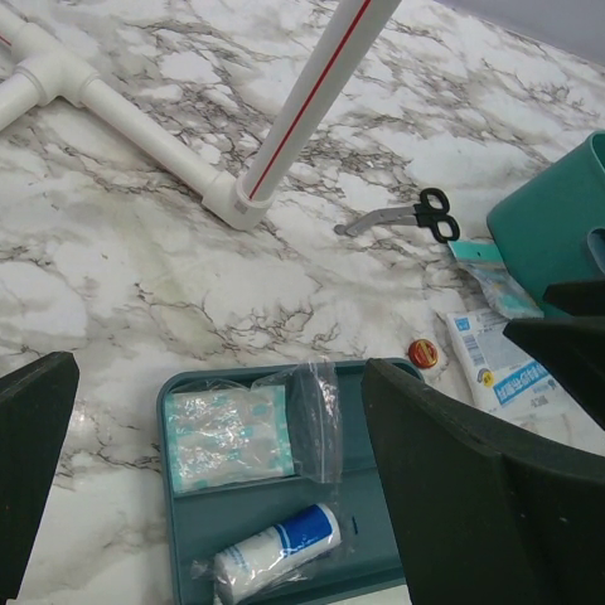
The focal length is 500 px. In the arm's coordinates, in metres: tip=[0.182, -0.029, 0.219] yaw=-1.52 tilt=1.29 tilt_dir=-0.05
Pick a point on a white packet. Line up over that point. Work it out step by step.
White packet: pixel (513, 387)
Spot straight below the gripper: (128, 451)
Error right in the picture ≈ 0.332 m
Error up in the picture ≈ 0.062 m
Picture right, in the arm's axes = (cos(yaw), sin(yaw)) = (cos(-1.52), sin(-1.52)) = (0.051, -0.999)
Picture up, in the arm's axes = (-sin(yaw), cos(yaw)) = (0.999, 0.051)
Move = error right × picture right + error up × picture up = 0.332 × (0.051, -0.999) + 0.062 × (0.999, 0.051) = (0.079, -0.329) m
Goal = tip + move = (0.182, -0.029) + (0.079, -0.329) = (0.261, -0.358) m
Length of the move = √(0.079² + (-0.329)²) = 0.338 m
Lined up before the move (within 0.02 m)? 0.338 ≥ 0.02, so no
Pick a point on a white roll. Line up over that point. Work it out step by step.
White roll: pixel (252, 564)
Spot straight below the gripper: (128, 451)
Error right in the picture ≈ 0.078 m
Error up in the picture ≈ -0.069 m
Picture right, in the arm's axes = (cos(yaw), sin(yaw)) = (cos(-1.52), sin(-1.52)) = (0.051, -0.999)
Picture up, in the arm's axes = (-sin(yaw), cos(yaw)) = (0.999, 0.051)
Move = error right × picture right + error up × picture up = 0.078 × (0.051, -0.999) + (-0.069) × (0.999, 0.051) = (-0.065, -0.081) m
Goal = tip + move = (0.182, -0.029) + (-0.065, -0.081) = (0.117, -0.110) m
Length of the move = √((-0.065)² + (-0.081)²) = 0.104 m
Lined up before the move (within 0.02 m)? 0.104 ≥ 0.02, so no
